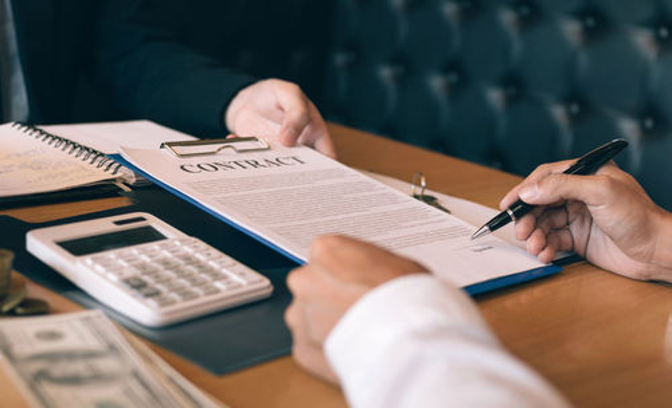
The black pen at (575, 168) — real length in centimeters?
14.0
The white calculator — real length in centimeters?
15.6
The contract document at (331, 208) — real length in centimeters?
32.7
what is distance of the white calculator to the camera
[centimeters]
60.4
